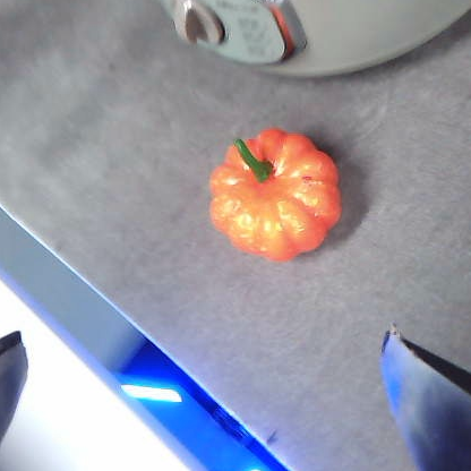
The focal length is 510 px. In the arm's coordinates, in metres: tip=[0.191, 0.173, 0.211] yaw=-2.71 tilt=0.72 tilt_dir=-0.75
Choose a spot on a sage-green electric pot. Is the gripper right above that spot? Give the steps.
Sage-green electric pot: at (368, 16)
Going straight down, the gripper lands at: (306, 376)
Gap right in the picture ≈ 0.052 m
Gap up in the picture ≈ 0.185 m
Picture right, in the arm's axes = (cos(yaw), sin(yaw)) = (cos(-2.71), sin(-2.71)) = (-0.908, -0.418)
Picture up, in the arm's axes = (-sin(yaw), cos(yaw)) = (0.418, -0.908)
Move = gap right × picture right + gap up × picture up = 0.052 × (-0.908, -0.418) + 0.185 × (0.418, -0.908) = (0.030, -0.190) m
Goal = tip + move = (0.191, 0.173) + (0.030, -0.190) = (0.221, -0.017) m
Distance to move = √(0.030² + (-0.190)²) = 0.192 m
Lined up (within 0.02 m)? 0.192 ≥ 0.02, so no
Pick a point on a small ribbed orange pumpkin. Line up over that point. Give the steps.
Small ribbed orange pumpkin: at (274, 194)
Going straight down, the gripper lands at: (306, 376)
Gap right in the picture ≈ -0.007 m
Gap up in the picture ≈ 0.102 m
Picture right, in the arm's axes = (cos(yaw), sin(yaw)) = (cos(-2.71), sin(-2.71)) = (-0.908, -0.418)
Picture up, in the arm's axes = (-sin(yaw), cos(yaw)) = (0.418, -0.908)
Move = gap right × picture right + gap up × picture up = -0.007 × (-0.908, -0.418) + 0.102 × (0.418, -0.908) = (0.049, -0.090) m
Goal = tip + move = (0.191, 0.173) + (0.049, -0.090) = (0.240, 0.083) m
Distance to move = √(0.049² + (-0.090)²) = 0.102 m
Already lined up (within 0.02 m)? 0.102 ≥ 0.02, so no
